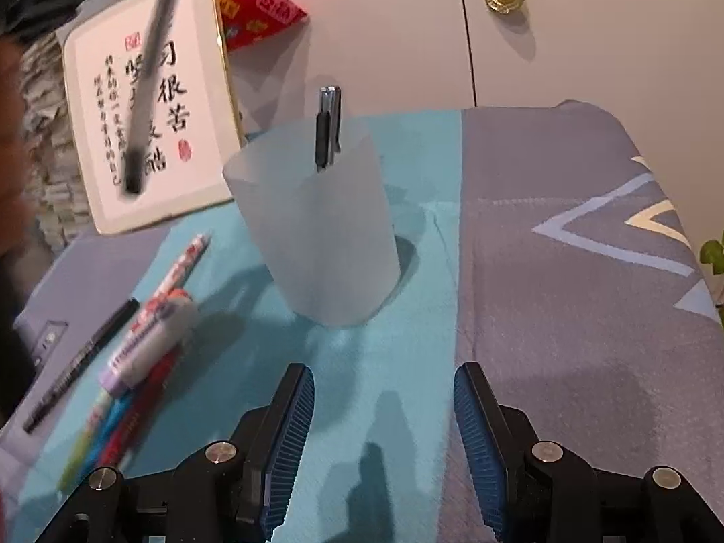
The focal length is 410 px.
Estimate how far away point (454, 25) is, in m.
0.502
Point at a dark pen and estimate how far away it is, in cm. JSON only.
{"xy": [126, 312], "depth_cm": 26.6}
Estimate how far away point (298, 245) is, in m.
0.190
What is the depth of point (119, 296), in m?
0.288
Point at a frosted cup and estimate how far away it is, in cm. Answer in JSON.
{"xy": [320, 230], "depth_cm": 18.3}
